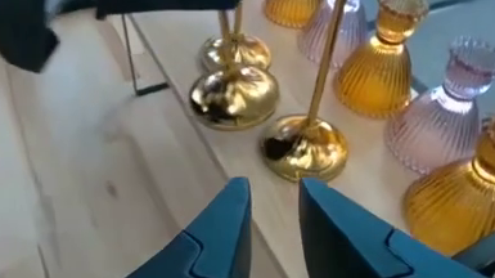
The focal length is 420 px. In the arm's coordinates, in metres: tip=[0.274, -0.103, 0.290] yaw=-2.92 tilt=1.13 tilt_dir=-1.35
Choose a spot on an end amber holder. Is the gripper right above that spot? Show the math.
End amber holder: at (458, 201)
Going straight down, the gripper lands: below the image
Offset right in the image ~ 0.124 m
Offset up in the image ~ 0.086 m
Image right, in the arm's axes = (cos(yaw), sin(yaw)) = (cos(-2.92), sin(-2.92)) = (-0.976, -0.220)
Image up, in the arm's axes = (-sin(yaw), cos(yaw)) = (0.220, -0.976)
Move = offset right * image right + offset up * image up = 0.124 * (-0.976, -0.220) + 0.086 * (0.220, -0.976) = (-0.102, -0.111) m
Goal = tip + move = (0.274, -0.103) + (-0.102, -0.111) = (0.172, -0.214) m
Length of the move = sqrt((-0.102)**2 + (-0.111)**2) = 0.151 m
Lined up (within 0.02 m)? 0.151 >= 0.02, so no
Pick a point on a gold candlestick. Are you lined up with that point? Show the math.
Gold candlestick: at (304, 146)
Going straight down, the gripper lands: below the image
Offset right in the image ~ 0.034 m
Offset up in the image ~ 0.143 m
Image right, in the arm's axes = (cos(yaw), sin(yaw)) = (cos(-2.92), sin(-2.92)) = (-0.976, -0.220)
Image up, in the arm's axes = (-sin(yaw), cos(yaw)) = (0.220, -0.976)
Move = offset right * image right + offset up * image up = 0.034 * (-0.976, -0.220) + 0.143 * (0.220, -0.976) = (-0.002, -0.147) m
Goal = tip + move = (0.274, -0.103) + (-0.002, -0.147) = (0.272, -0.250) m
Length of the move = sqrt((-0.002)**2 + (-0.147)**2) = 0.147 m
Lined up (within 0.02 m)? 0.147 >= 0.02, so no
